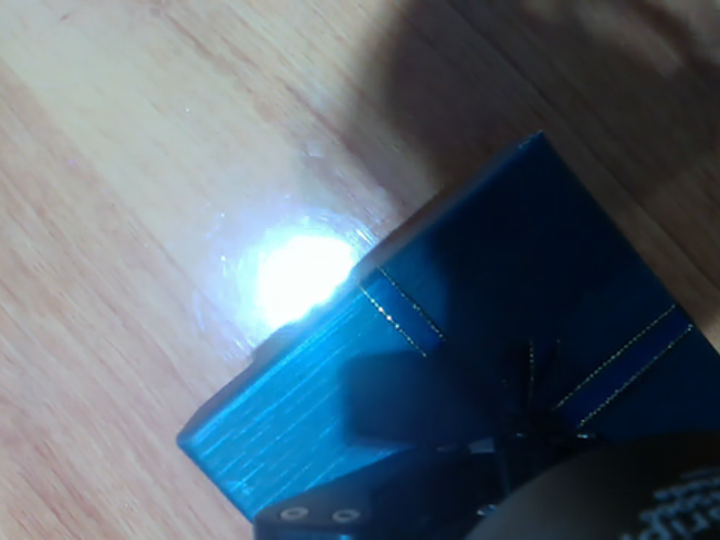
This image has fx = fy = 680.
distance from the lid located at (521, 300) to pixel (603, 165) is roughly 0.14m
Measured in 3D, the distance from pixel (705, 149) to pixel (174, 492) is 0.29m.
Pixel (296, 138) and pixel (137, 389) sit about 0.13m from each other.
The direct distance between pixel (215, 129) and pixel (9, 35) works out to 0.10m.
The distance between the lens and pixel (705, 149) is 0.30m.
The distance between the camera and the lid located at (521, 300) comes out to 0.19m.
